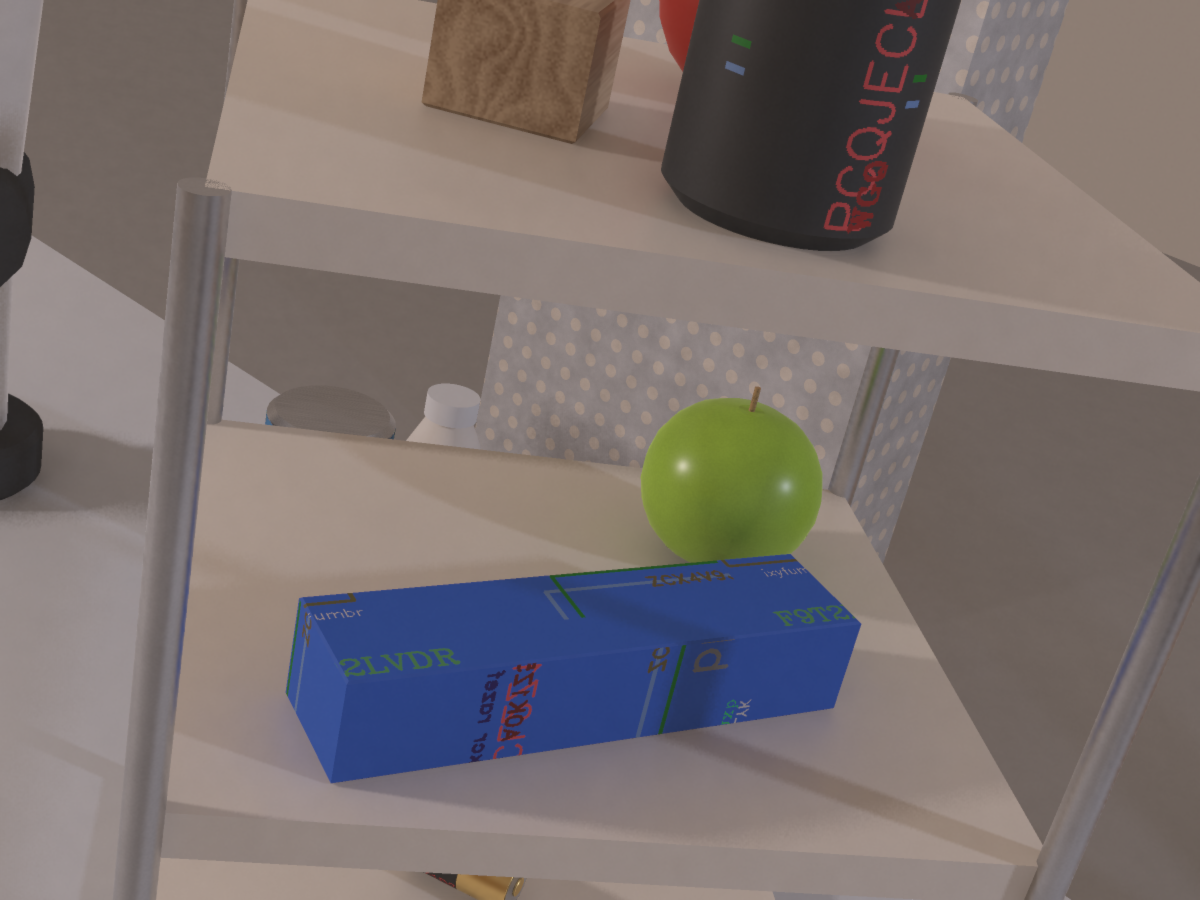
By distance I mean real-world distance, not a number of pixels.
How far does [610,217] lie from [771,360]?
74.40 inches

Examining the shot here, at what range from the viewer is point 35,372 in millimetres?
1116

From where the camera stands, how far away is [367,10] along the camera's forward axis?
1.866 feet

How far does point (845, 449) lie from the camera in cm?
72.0

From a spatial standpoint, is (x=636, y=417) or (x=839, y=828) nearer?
(x=839, y=828)

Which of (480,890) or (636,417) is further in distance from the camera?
(636,417)

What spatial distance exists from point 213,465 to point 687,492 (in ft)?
0.627

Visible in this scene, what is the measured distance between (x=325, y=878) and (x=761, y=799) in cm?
27.2

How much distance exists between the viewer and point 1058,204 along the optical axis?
1.716 ft

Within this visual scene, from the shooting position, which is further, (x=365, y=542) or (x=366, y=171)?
(x=365, y=542)

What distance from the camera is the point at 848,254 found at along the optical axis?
1.397ft

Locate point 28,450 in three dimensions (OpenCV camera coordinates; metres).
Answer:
(-0.347, 0.000, 0.960)

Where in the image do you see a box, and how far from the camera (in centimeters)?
(560, 661), 49.6 centimeters

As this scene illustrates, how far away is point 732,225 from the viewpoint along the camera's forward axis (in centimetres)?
41.9

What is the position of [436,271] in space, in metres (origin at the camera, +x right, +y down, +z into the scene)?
(-0.040, -0.044, 0.388)

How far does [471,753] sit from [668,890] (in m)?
0.282

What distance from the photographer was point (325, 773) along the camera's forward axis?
482mm

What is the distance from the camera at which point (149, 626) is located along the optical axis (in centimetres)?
41.6
